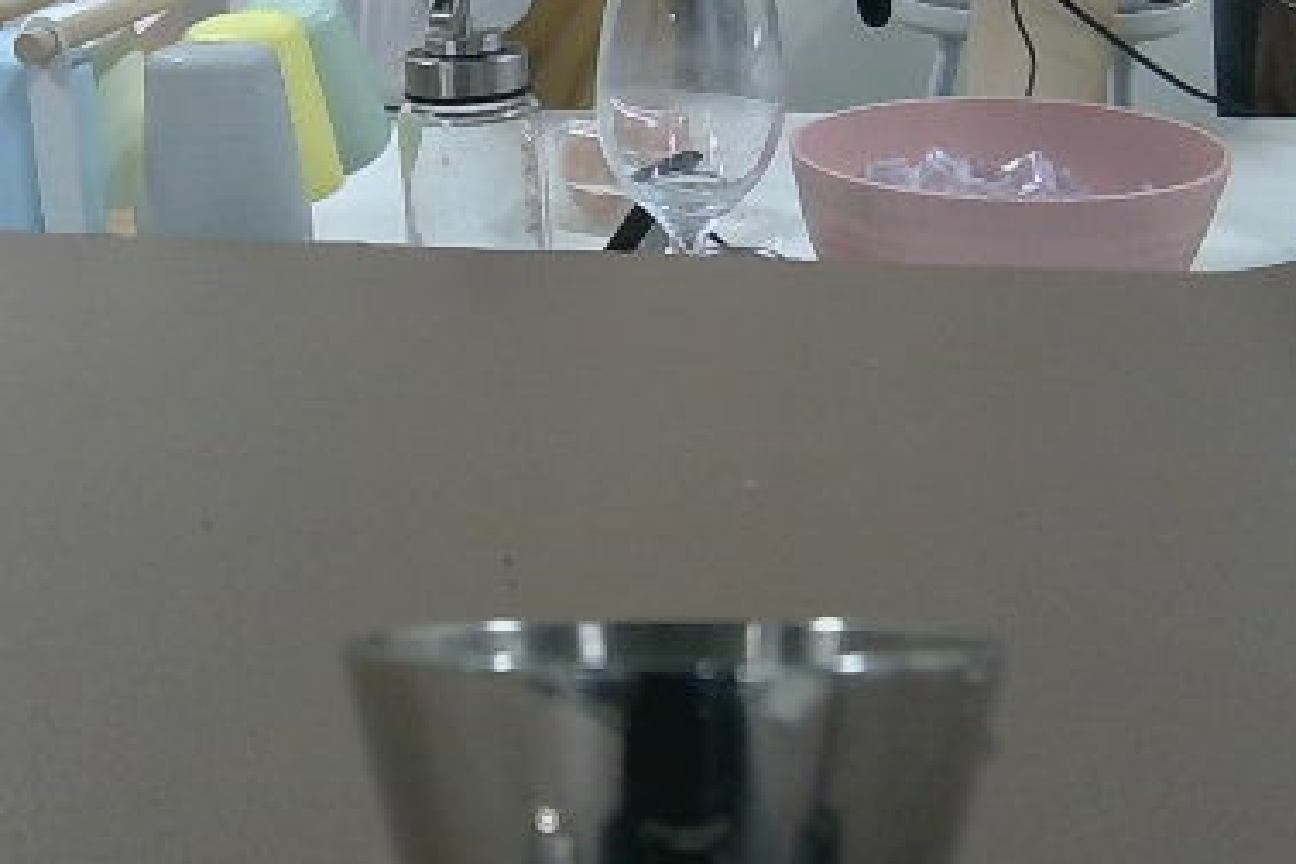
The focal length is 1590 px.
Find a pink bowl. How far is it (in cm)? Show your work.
Location: (1126, 231)
Endpoints: (795, 174), (1217, 190)
Apparent size = √((1217 - 795)² + (190 - 174)²) = 422 px
Actual size ≈ 17.6 cm
Depth = focal length × actual size / apparent size = 1590 × 17.6 / 422 = 66.3 cm
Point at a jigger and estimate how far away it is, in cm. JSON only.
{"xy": [677, 831], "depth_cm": 15.5}
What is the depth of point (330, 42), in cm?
78.2
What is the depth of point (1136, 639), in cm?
33.1
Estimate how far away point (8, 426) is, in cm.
45.4
